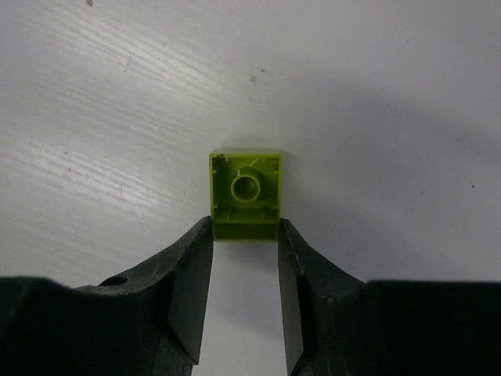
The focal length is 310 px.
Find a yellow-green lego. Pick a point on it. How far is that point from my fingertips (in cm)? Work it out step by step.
Where the fingertips would meet: at (245, 224), depth ≈ 14.9 cm
Yellow-green lego: at (246, 175), depth ≈ 13.5 cm
Ahead = object depth - fingertip depth = 13.5 - 14.9 = -1.4 cm
Right of the fingertips ≈ 0.1 cm
Down from the fingertips ≈ -2.3 cm
Total distance = sqrt(ahead^2 + right^2 + down^2) = sqrt((-1.4)^2 + 0.1^2 + (-2.3)^2) = 2.7 cm
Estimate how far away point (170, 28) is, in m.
0.135
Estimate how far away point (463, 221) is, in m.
0.163
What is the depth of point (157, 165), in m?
0.152
